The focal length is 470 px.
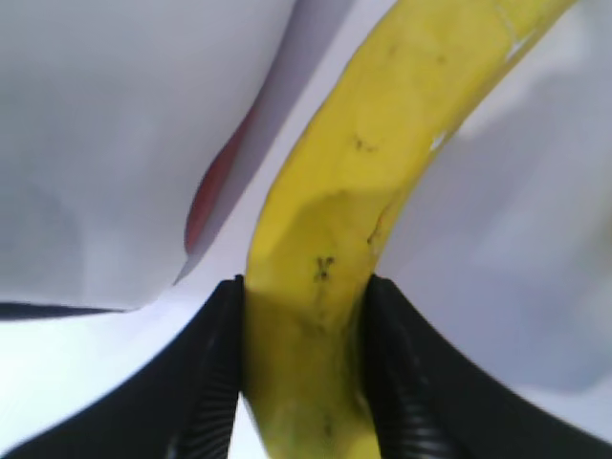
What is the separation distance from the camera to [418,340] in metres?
0.09

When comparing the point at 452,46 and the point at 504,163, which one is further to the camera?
the point at 504,163

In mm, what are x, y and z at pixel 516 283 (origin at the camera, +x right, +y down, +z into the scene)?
(58, 20, 131)

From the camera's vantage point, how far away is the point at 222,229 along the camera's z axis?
0.15 m

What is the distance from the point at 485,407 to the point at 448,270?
0.234 feet

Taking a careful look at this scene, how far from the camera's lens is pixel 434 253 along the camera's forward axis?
13.7 cm

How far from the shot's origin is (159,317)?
0.508 feet

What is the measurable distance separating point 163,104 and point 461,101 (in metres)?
0.06

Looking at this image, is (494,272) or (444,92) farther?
(494,272)

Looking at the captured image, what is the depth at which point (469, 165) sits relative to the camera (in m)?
0.14

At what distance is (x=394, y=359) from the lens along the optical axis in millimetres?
87

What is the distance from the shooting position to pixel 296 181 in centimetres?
9.7

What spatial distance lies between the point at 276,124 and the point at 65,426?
10.9 cm

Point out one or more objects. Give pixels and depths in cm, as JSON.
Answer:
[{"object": "banana", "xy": [326, 288], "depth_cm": 9.6}]

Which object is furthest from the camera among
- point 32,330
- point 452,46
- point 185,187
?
point 32,330

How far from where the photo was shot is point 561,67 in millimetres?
134

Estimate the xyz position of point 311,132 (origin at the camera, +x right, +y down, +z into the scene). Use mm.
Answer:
(1, -17, 99)

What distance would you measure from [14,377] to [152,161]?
0.366ft
